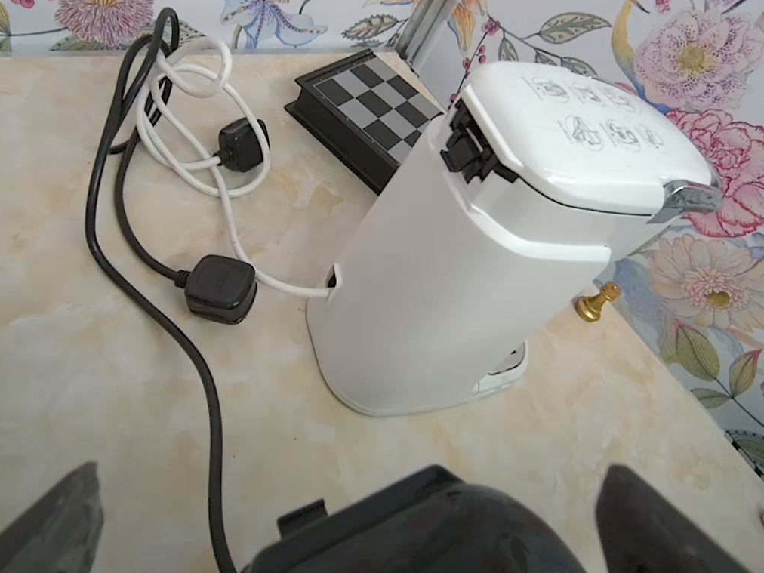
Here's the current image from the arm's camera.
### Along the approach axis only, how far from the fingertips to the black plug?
23 cm.

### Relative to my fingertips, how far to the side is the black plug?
Left 9 cm.

